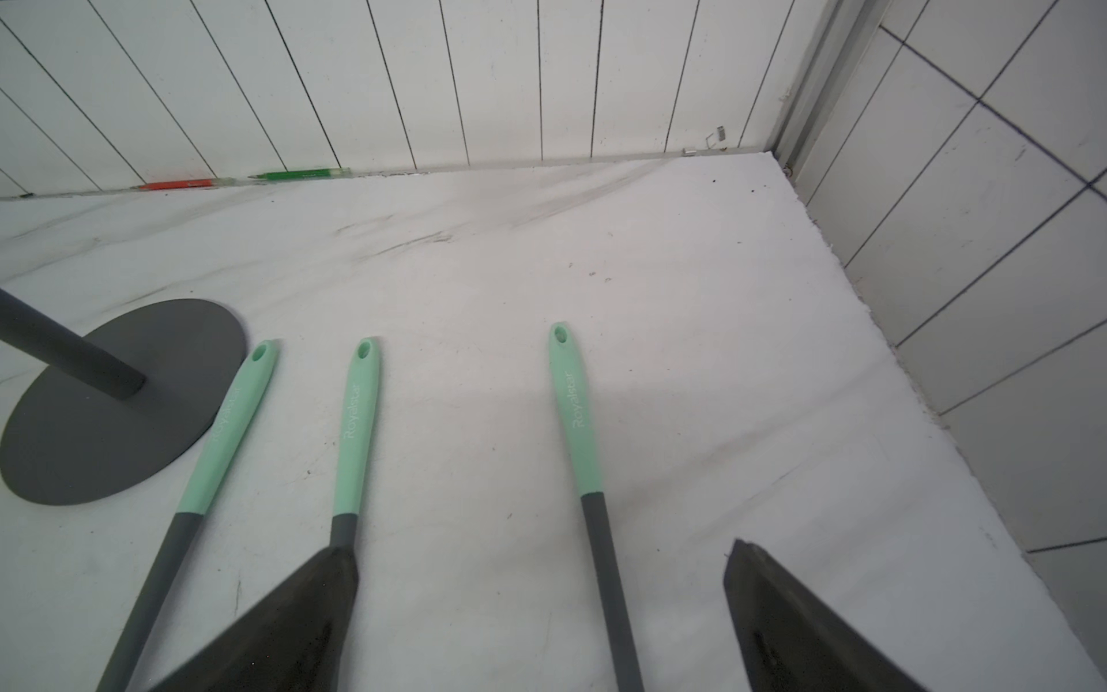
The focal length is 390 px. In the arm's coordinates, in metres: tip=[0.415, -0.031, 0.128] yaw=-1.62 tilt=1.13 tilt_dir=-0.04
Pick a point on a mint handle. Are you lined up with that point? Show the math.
Mint handle: pixel (575, 413)
Where the gripper would land if lowered straight down: (544, 617)
Error right in the picture ≈ 0.017 m
Error up in the picture ≈ 0.093 m
Picture right, in the arm's axes = (cos(yaw), sin(yaw)) = (cos(-1.62), sin(-1.62)) = (-0.049, -0.999)
Picture up, in the arm's axes = (-sin(yaw), cos(yaw)) = (0.999, -0.049)
Move = error right × picture right + error up × picture up = 0.017 × (-0.049, -0.999) + 0.093 × (0.999, -0.049) = (0.092, -0.022) m
New position = tip + move = (0.415, -0.031) + (0.092, -0.022) = (0.507, -0.053) m
Distance to move = √(0.092² + (-0.022)²) = 0.095 m
Lined up (within 0.02 m)? 0.095 ≥ 0.02, so no
